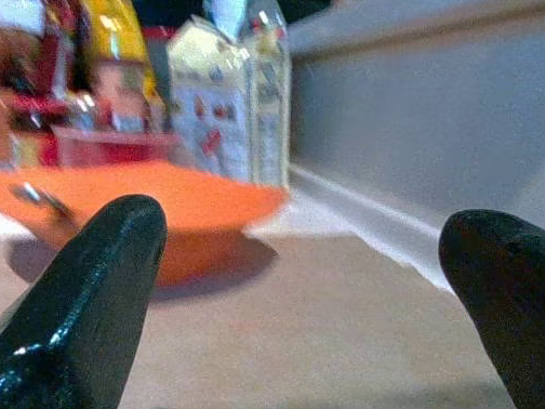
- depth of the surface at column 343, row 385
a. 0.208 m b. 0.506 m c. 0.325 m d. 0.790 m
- a
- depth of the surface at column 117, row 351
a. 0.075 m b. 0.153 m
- a
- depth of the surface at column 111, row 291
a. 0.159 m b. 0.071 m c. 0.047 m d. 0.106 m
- b
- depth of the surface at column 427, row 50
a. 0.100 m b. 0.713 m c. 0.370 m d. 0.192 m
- c
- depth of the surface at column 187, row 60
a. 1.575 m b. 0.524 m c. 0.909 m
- b
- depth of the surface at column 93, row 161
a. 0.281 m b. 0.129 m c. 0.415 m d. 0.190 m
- c
